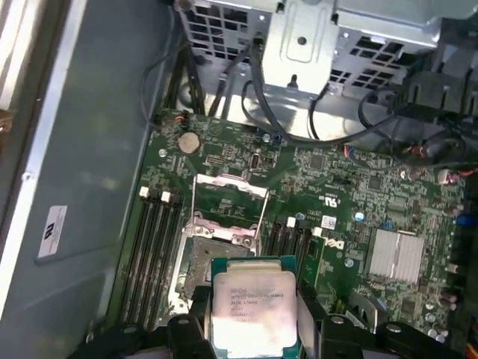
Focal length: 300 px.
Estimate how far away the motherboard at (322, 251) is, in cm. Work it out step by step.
Physical span ~ 30.2 cm
Edges: (130, 215), (448, 275)
Span in pixels = sqrt((448 - 130)**2 + (275 - 215)**2) = 324 px
Depth = focal length * physical span / span in pixels = 300 * 30.2 / 324 = 28.0 cm
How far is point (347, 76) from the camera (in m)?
0.278
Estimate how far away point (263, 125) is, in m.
0.293
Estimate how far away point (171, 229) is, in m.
0.276
